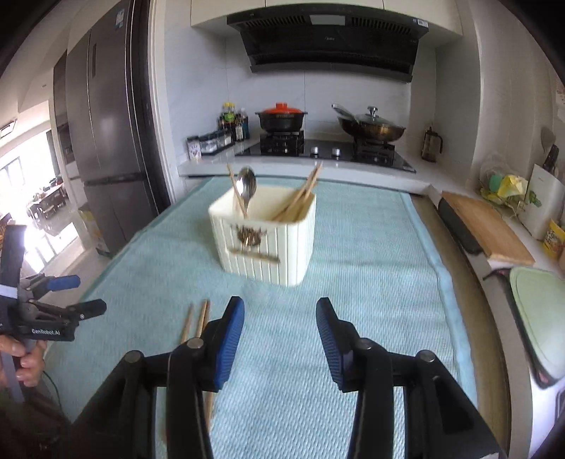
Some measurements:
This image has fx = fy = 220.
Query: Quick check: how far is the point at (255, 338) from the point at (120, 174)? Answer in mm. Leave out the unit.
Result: 1124
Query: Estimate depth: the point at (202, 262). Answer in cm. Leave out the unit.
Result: 42.1
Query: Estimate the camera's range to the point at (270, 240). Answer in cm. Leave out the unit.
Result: 31.4
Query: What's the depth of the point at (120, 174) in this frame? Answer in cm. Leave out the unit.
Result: 88.1
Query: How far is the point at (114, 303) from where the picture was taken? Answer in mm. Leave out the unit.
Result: 327
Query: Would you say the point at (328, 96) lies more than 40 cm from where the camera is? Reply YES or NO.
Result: YES
